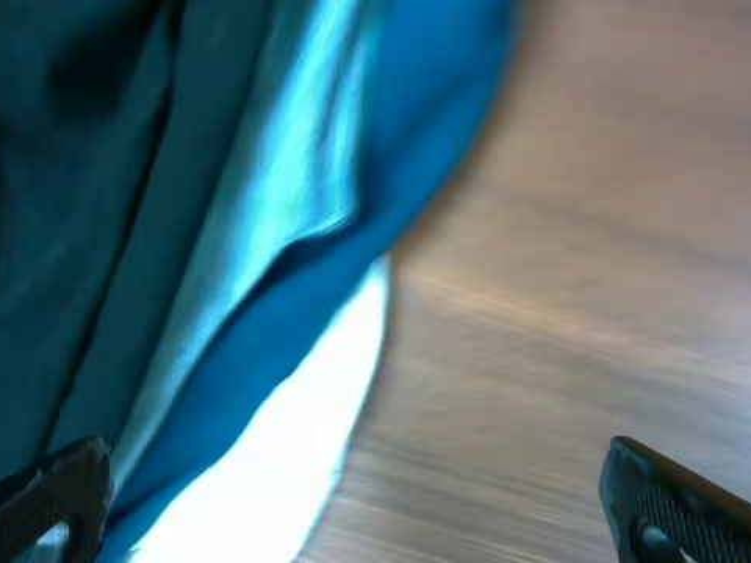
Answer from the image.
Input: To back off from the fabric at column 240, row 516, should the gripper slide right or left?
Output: right
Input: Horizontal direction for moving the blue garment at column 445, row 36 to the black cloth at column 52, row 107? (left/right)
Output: left
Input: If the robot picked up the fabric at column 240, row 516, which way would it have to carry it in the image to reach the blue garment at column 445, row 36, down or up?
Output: up
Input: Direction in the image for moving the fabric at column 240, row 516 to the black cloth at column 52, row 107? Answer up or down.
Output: up
